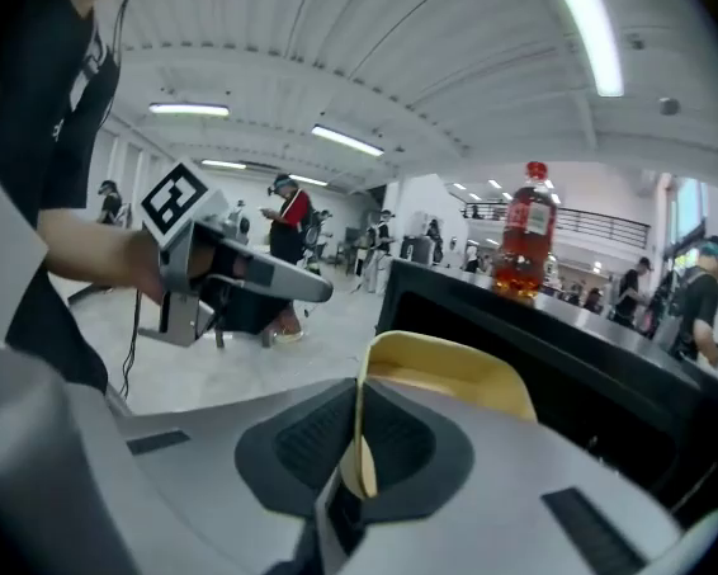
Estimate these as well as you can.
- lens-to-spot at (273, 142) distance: 3106 mm
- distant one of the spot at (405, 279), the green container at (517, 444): can't see any green container
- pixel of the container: (445, 375)
